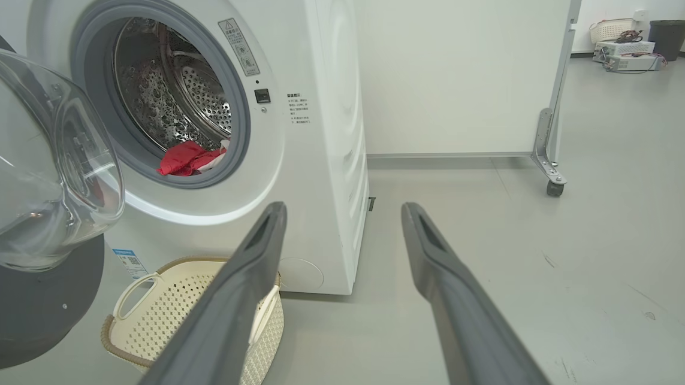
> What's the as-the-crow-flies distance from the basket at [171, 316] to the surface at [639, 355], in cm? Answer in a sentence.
The direct distance between the basket at [171, 316] and the surface at [639, 355] works out to 80.5 cm.
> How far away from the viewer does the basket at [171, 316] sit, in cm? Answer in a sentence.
The picture puts the basket at [171, 316] at a depth of 55.4 cm.
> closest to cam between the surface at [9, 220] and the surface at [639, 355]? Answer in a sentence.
In the depth comparison of the surface at [9, 220] and the surface at [639, 355], the closer one is the surface at [9, 220].
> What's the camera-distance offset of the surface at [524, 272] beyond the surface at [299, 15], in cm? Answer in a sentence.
In this image, the surface at [524, 272] is behind the surface at [299, 15] by roughly 31.5 cm.
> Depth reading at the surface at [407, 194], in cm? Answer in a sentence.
By my estimate, the surface at [407, 194] is 91.2 cm from the camera.
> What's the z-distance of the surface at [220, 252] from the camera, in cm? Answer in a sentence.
The camera sees the surface at [220, 252] at a depth of 56.5 cm.
